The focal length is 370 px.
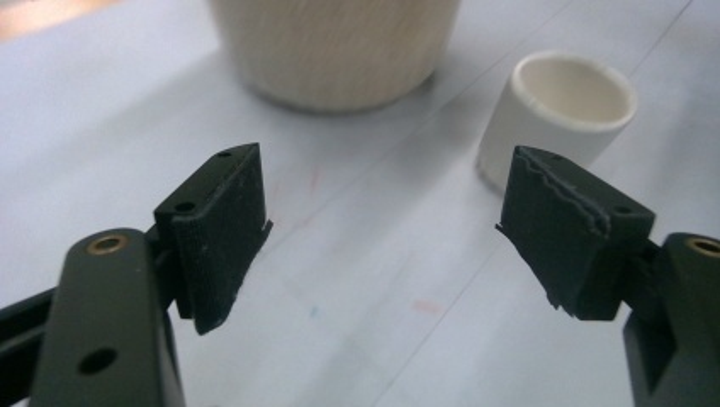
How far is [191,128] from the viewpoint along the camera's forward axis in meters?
0.250

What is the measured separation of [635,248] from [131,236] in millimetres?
104

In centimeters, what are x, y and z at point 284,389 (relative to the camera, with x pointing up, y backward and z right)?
(-8.3, -16.3, -3.3)

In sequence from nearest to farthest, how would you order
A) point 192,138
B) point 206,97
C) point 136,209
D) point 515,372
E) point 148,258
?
point 148,258
point 515,372
point 136,209
point 192,138
point 206,97

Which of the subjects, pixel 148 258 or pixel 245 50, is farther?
pixel 245 50

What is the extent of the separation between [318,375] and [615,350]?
0.147m

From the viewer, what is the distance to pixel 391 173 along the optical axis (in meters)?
0.239

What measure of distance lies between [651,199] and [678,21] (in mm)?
273

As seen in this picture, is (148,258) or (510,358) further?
(510,358)

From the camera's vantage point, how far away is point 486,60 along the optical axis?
0.315m

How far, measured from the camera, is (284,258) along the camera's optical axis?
200 mm

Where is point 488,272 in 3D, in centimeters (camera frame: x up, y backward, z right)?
(-3.8, -20.3, 7.2)

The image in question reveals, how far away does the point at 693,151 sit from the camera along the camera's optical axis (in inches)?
10.45

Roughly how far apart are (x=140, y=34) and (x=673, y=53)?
0.480 metres

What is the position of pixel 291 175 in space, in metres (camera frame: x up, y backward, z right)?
(0.017, -0.233, -0.042)

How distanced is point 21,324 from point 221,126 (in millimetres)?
206

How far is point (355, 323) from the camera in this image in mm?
182

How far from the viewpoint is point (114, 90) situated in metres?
0.268

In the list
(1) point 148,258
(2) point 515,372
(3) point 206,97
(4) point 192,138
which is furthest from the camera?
(3) point 206,97

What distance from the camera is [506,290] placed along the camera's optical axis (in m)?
0.197

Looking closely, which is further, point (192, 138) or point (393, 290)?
point (192, 138)

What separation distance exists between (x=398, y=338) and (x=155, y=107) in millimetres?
226

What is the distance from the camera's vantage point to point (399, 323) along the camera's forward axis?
0.603 ft
